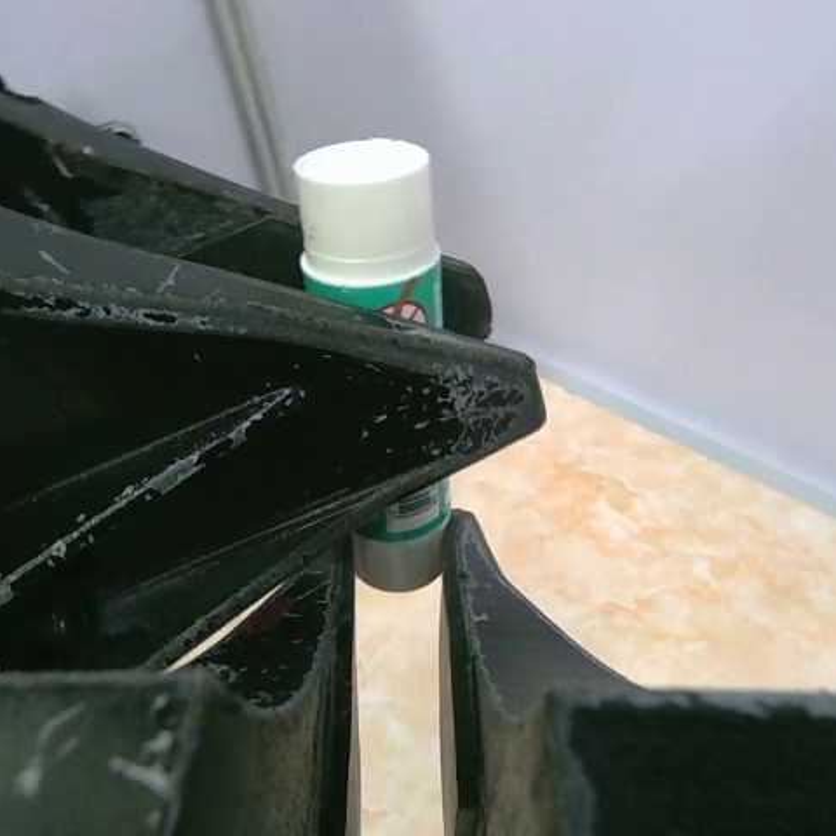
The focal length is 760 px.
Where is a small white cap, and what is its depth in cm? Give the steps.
Pixel: (364, 190)
Edge pixels: (360, 142), (373, 282)
Size in pixels = sqrt((373 - 360)^2 + (282 - 142)^2) = 141 px
Actual size: about 1.9 cm
Distance = focal length * actual size / size in pixels = 760 * 1.9 / 141 = 10.2 cm
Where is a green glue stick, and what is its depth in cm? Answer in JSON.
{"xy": [370, 262], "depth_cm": 9.9}
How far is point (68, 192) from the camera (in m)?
0.102
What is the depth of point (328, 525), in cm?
10.9
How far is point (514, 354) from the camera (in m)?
0.109
